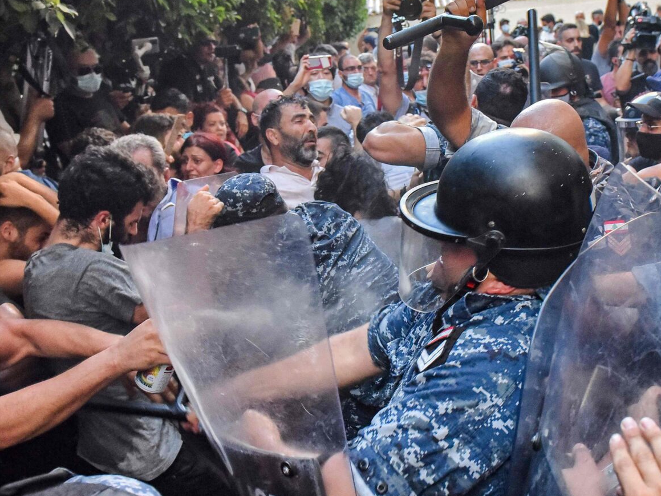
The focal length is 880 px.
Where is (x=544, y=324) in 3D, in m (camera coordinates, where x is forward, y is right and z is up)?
(1.51, 0.38, -0.13)

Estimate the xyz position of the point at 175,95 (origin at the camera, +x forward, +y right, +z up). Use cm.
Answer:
(722, -124, 123)

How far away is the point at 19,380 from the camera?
9.64ft

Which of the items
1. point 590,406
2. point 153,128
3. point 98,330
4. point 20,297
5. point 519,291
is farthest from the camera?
point 153,128

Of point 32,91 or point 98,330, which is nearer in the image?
point 98,330

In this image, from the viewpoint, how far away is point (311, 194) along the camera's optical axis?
447cm

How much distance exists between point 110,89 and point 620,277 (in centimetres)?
700

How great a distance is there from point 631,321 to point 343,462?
0.63 m

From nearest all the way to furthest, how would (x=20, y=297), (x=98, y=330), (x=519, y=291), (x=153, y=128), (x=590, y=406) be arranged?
(x=590, y=406) → (x=519, y=291) → (x=98, y=330) → (x=20, y=297) → (x=153, y=128)

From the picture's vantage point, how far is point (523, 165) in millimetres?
1848

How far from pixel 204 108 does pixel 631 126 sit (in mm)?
3380

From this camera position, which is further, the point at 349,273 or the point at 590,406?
the point at 349,273

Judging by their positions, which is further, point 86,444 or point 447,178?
point 86,444

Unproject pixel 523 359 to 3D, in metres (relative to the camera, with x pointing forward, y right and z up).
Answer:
(1.74, 0.39, -0.22)

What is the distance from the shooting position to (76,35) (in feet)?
20.8

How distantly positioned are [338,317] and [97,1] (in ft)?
13.6

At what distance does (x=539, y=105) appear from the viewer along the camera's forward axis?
3497 mm

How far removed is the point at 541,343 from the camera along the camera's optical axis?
1.52 m

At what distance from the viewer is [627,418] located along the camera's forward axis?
1.30 meters

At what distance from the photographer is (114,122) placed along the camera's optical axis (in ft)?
22.7

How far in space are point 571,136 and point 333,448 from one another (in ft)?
7.02

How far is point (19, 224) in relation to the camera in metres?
3.68

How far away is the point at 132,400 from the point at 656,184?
2.82 metres
